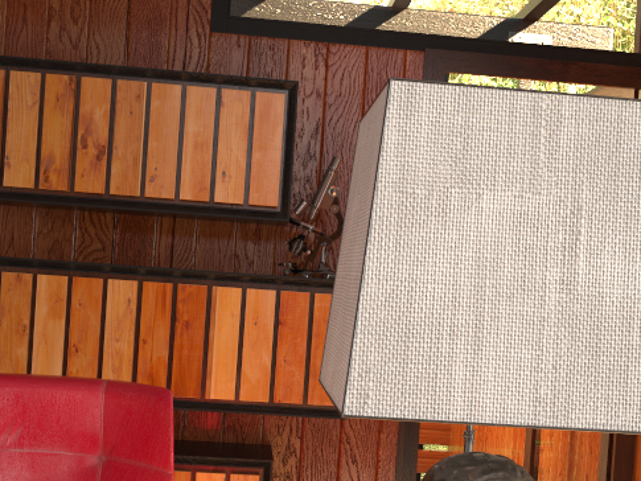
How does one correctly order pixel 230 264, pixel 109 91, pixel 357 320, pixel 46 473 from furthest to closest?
pixel 230 264 > pixel 109 91 > pixel 46 473 > pixel 357 320

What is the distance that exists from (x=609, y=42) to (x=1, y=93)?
1827mm

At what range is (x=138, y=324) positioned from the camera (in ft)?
10.6

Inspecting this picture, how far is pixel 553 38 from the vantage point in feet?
12.0

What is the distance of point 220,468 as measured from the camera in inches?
128

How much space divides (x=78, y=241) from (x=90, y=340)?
430 mm

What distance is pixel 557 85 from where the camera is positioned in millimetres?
11779

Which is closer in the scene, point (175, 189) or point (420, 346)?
point (420, 346)

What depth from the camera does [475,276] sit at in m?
0.94

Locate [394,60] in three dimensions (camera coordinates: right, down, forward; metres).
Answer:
(0.23, -0.55, 3.60)

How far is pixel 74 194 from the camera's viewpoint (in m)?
3.25

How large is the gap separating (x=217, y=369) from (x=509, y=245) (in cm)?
235

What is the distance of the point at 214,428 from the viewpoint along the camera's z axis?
11.6 ft

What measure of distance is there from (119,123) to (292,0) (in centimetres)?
72

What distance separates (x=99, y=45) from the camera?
3549 millimetres

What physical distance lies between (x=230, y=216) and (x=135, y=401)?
938mm

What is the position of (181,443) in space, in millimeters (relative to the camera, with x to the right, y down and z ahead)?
(-410, 601, 3459)

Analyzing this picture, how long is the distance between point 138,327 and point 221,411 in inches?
12.9

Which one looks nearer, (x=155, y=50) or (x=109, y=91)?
(x=109, y=91)

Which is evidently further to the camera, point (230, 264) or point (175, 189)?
point (230, 264)

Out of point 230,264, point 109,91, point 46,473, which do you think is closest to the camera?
point 46,473

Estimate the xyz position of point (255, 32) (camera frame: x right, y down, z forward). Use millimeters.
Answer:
(-193, -625, 3587)

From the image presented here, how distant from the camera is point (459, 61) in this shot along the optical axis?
3604mm
